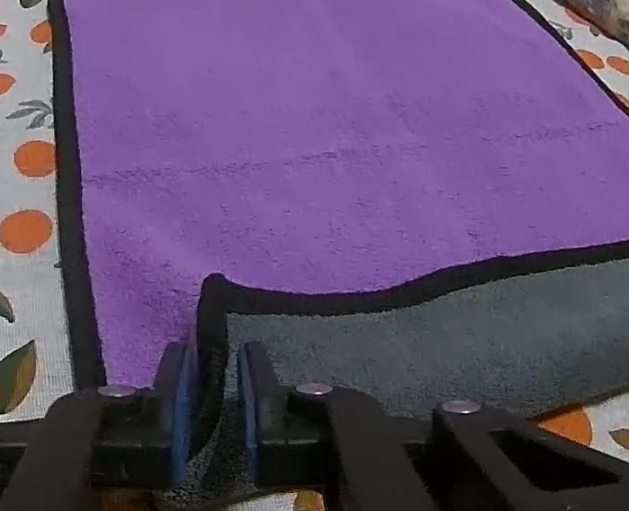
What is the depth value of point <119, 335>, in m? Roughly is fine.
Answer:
0.20 m
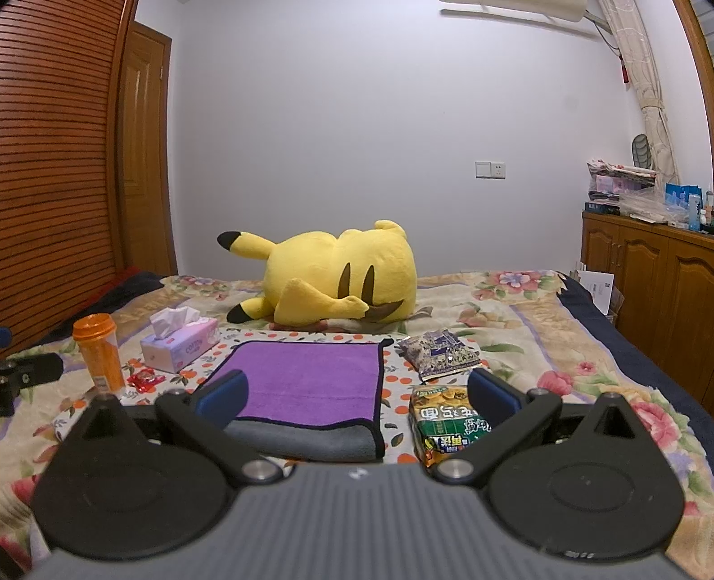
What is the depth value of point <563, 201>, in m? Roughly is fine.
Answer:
1.61 m
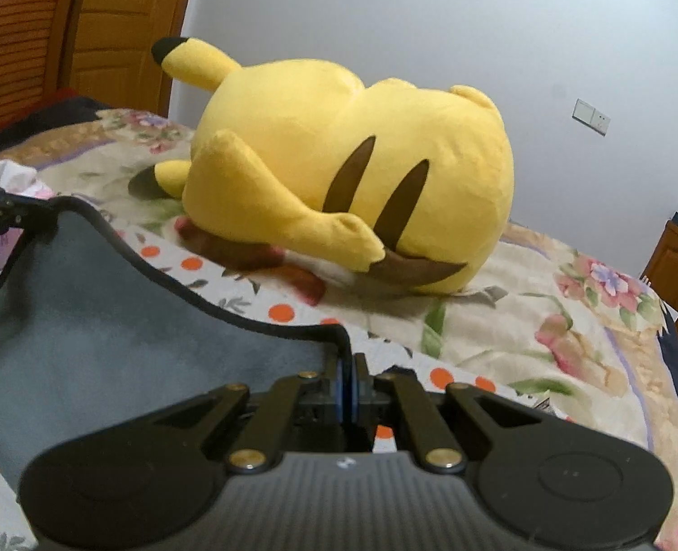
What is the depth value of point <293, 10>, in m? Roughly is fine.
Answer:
1.14 m
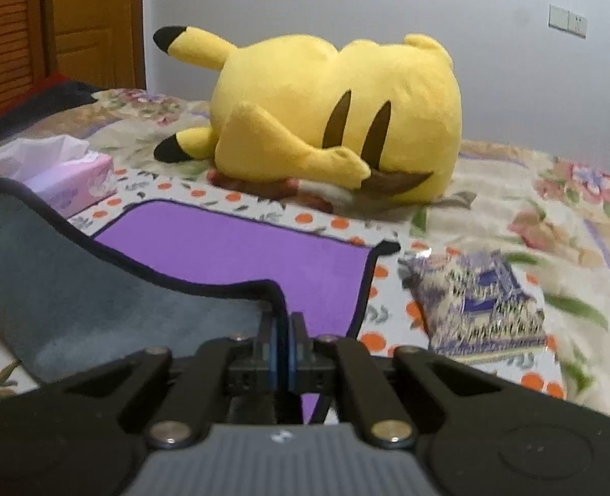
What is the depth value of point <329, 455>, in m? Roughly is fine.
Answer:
0.05 m
